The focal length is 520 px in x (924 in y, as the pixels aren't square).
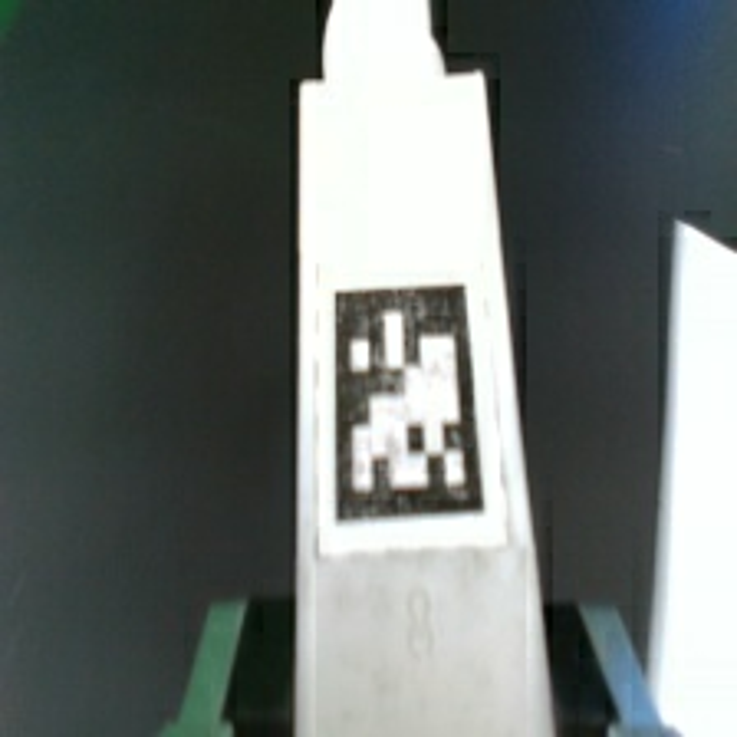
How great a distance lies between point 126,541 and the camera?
151 millimetres

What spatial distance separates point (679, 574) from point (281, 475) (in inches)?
4.97

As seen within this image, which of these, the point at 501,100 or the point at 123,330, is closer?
the point at 123,330

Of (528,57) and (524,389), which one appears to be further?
(528,57)

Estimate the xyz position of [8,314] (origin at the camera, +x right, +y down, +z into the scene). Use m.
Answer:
(-0.115, -0.009, 0.164)

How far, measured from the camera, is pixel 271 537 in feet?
0.507

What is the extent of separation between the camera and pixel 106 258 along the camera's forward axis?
0.173 m

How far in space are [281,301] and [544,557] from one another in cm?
9.7

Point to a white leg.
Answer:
(412, 297)

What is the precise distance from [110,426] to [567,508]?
143mm

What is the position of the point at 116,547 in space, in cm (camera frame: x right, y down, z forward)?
(-7.4, 3.0, 15.0)

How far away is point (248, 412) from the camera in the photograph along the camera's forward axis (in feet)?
0.537

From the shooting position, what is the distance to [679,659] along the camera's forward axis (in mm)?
157

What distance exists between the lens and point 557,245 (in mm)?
193

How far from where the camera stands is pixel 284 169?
190 millimetres

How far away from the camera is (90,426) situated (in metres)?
0.158

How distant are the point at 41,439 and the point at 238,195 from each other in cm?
7.5
